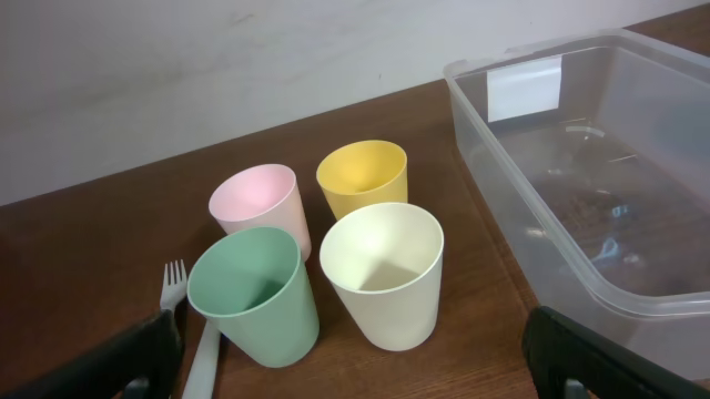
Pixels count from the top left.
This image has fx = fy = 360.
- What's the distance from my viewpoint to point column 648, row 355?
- 18 centimetres
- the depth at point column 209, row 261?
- 25 centimetres
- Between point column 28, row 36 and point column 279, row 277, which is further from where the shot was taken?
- point column 28, row 36
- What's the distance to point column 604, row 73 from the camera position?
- 39 centimetres
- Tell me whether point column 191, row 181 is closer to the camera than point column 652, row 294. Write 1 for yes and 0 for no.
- 0
